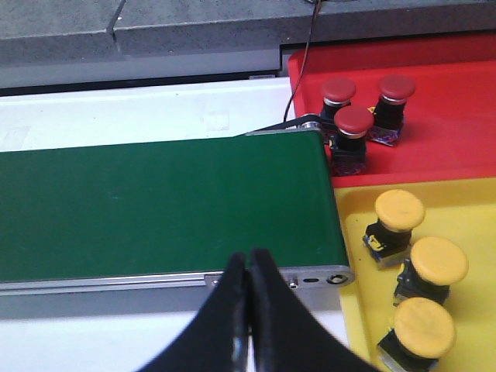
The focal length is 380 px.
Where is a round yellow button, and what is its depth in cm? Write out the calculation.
Pixel: (424, 327)
Edges: (404, 346), (443, 308)
Size in pixels = sqrt((443 - 404)^2 + (346 - 308)^2) = 54 px
True size ≈ 3.7 cm
Depth = focal length * true size / size in pixels = 380 * 3.7 / 54 = 26.0 cm
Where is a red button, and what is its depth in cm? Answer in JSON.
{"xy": [397, 87], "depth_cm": 40.2}
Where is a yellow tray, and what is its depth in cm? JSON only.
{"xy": [460, 207], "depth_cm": 39.0}
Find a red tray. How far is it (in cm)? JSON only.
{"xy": [448, 135], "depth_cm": 45.5}
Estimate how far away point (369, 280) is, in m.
0.348
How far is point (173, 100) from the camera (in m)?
0.550
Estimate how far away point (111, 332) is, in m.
0.340
